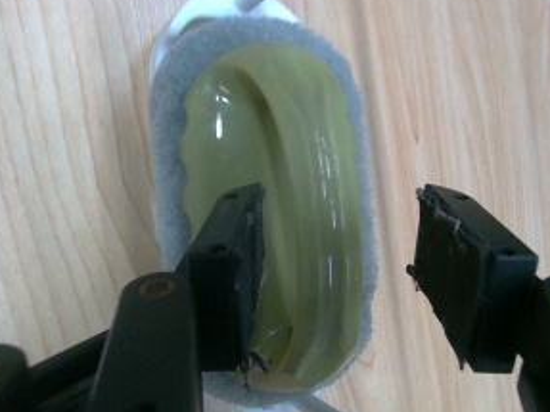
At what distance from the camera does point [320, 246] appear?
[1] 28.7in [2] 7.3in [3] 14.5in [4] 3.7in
4
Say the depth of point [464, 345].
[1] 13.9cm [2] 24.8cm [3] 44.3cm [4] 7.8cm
4
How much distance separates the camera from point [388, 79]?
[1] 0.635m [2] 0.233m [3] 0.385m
2
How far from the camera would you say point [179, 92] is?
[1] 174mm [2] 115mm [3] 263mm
2
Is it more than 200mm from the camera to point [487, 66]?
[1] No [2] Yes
2
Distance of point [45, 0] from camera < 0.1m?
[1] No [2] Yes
1
